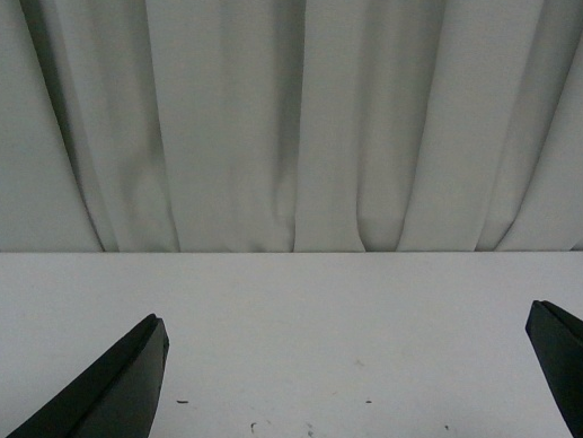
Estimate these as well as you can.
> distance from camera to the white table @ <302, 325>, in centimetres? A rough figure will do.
47 centimetres
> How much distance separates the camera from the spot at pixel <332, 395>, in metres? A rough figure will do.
0.39 metres
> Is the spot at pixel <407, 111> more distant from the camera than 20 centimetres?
Yes
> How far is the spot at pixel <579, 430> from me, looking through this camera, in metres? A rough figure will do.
0.08 metres
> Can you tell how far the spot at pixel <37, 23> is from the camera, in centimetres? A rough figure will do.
43 centimetres
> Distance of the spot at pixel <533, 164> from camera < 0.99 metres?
Yes
